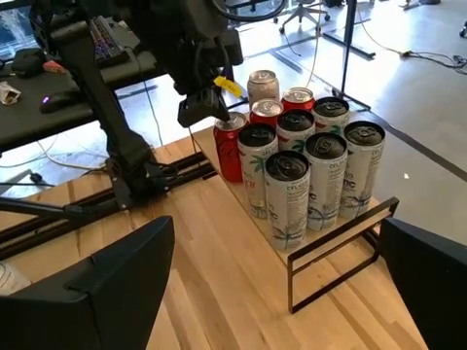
The red can located at (226,130) is located 41.9 cm from the end effector's fingertips.
The canned beverage located at (256,136) is located 33.9 cm from the end effector's fingertips.
